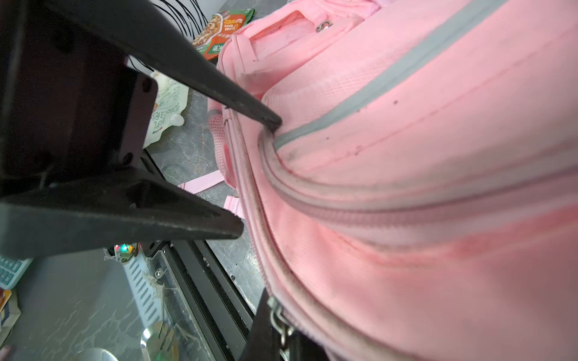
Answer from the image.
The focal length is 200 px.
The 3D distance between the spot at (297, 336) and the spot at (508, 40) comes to 11.1 centimetres.
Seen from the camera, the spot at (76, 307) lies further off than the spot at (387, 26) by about 23.0 centimetres.
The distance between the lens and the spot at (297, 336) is 6.2 centimetres.
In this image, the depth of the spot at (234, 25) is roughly 42.0 centimetres.
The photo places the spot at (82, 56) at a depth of 7.4 centimetres.
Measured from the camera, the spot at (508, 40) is 6.6 centimetres away.
